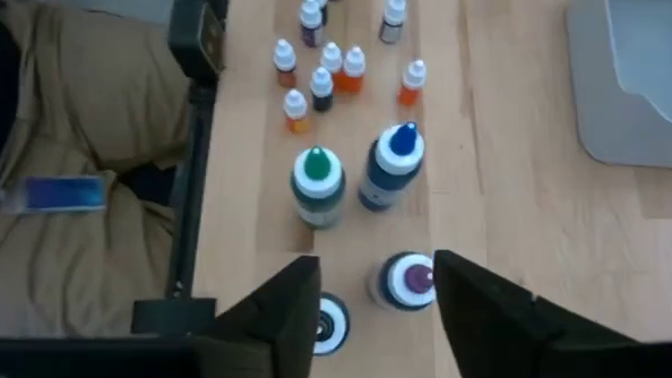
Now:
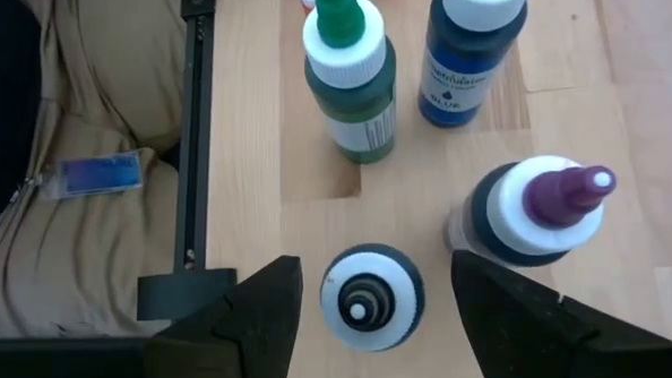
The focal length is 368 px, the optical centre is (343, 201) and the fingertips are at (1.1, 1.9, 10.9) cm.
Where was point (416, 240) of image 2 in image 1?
[348, 285]
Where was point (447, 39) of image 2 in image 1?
[377, 172]
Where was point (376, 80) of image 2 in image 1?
[333, 195]
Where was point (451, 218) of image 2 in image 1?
[373, 273]
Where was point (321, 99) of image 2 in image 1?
[298, 199]
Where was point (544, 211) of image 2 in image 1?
[411, 285]
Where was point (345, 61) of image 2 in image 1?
[318, 188]
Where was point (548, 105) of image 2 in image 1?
[441, 203]
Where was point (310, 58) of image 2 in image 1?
[296, 181]
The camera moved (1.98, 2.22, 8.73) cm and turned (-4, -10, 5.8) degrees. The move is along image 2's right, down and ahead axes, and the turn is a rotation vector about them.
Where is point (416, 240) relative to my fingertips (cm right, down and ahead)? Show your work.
Same point in image 1: (348, 285)
Lens distortion: small, but there's too little parallax to triangulate reliably
Depth by eye ≈ 19.3 cm
Right of the camera = (x - centre x) × depth / focal length = (416 - 343) × 19.3 / 368 = 3.8 cm
Down from the camera = (y - centre y) × depth / focal length = (240 - 201) × 19.3 / 368 = 2.0 cm
Offset = (right, down, depth) - fingertips = (3.8, 2.0, 19.3) - (1.1, 1.9, 10.9) = (2.7, 0.1, 8.4) cm
Would the fingertips close on that exact spot? no
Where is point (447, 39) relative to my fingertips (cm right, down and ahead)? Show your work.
Same point in image 1: (377, 172)
Lens distortion: small
With the camera's turn undone = (377, 172) rotated by (4, 10, -5.8) degrees = (439, 138)
Disparity in y = 138 - 39 = 99 px
Pixels from centre = 138 - 201 = -63 px
Depth = (focal length × move down - pixels from centre × move ahead) / disparity = (368 × 2.22 - (-63) × 8.73) / 99 = (816.96 - (-549.99)) / 99 = 1366.95 / 99 = 13.8 cm
Right of the camera = (x - centre x) × depth / focal length = (447 - 343) × 13.8 / 368 = 3.9 cm
Down from the camera = (y - centre y) × depth / focal length = (39 - 201) × 13.8 / 368 = -6.1 cm
Offset = (right, down, depth) - fingertips = (3.9, -6.1, 13.8) - (1.1, 1.9, 10.9) = (2.8, -8.0, 2.9) cm
Would the fingertips close on that exact spot? no
